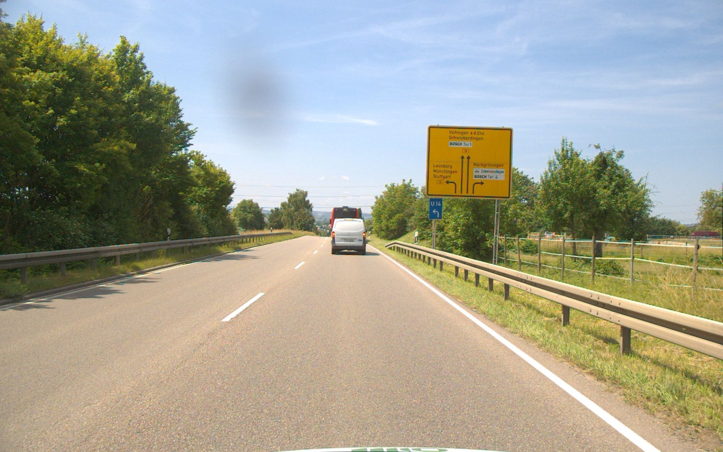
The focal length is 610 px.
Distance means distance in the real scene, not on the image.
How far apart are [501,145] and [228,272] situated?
1362 centimetres

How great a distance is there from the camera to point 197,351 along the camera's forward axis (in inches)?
291

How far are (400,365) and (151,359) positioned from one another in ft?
9.37

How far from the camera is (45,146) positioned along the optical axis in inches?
885

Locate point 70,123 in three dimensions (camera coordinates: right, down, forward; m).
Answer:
(-10.77, -3.41, 22.07)

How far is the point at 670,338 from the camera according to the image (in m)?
6.21

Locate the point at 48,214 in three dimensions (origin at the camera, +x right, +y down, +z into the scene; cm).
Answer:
(-1100, -26, 2094)

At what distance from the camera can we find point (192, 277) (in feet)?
58.4

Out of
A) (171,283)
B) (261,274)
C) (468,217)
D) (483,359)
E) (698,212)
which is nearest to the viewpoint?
(483,359)

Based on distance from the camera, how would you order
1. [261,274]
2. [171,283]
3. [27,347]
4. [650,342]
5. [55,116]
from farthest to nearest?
[55,116] → [261,274] → [171,283] → [650,342] → [27,347]

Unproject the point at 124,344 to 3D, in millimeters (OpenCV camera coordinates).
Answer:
(-3132, 1498, 7847)

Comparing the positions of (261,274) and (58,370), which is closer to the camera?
(58,370)

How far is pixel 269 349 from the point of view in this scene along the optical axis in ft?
24.4

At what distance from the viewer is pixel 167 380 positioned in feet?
20.1

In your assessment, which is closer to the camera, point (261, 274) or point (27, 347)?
point (27, 347)

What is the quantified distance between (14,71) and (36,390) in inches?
536

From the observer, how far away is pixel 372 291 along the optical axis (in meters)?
14.4

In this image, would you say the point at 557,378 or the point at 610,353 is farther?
the point at 610,353

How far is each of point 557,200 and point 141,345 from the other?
83.5ft

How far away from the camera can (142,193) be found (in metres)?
31.9

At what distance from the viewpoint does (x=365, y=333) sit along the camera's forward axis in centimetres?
882

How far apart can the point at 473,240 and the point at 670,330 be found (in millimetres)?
30264

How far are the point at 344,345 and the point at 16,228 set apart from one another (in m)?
17.5
